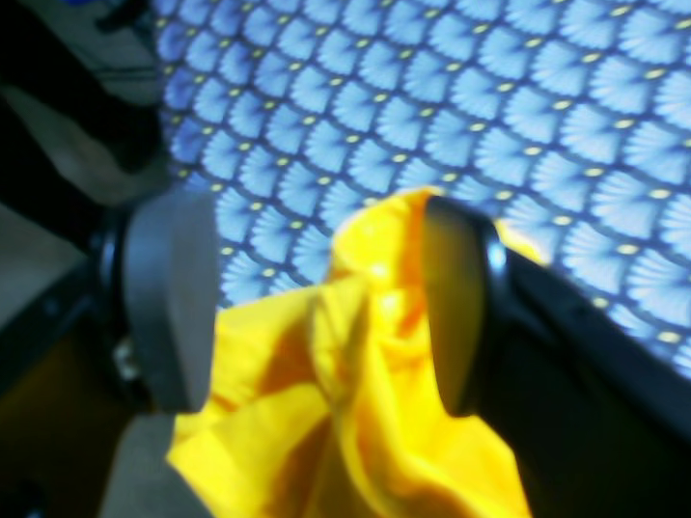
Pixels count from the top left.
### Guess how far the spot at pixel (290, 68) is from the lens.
About 29.2 centimeters

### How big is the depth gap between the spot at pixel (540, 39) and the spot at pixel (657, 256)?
About 4.0 centimeters

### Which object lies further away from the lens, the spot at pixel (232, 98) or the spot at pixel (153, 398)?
The spot at pixel (232, 98)

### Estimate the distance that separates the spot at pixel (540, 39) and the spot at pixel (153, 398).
About 24.7 centimeters

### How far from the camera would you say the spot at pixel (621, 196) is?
About 22.8 centimeters

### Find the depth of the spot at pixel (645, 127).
About 23.3 centimeters

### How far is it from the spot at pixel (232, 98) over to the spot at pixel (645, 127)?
About 20.5 centimeters

